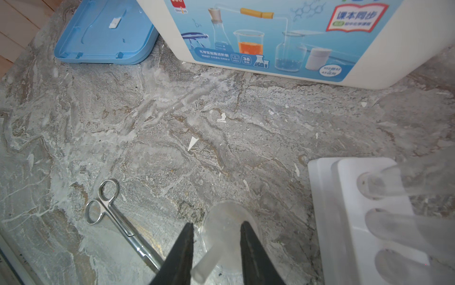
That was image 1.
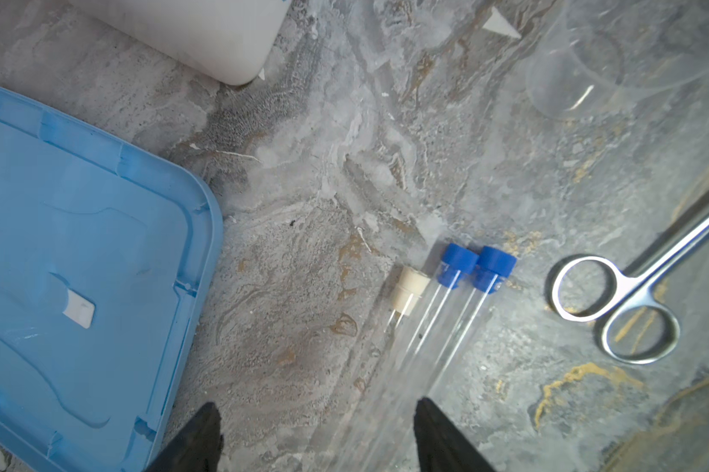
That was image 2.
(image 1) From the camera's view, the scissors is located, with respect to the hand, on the left.
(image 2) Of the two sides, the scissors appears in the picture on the right.
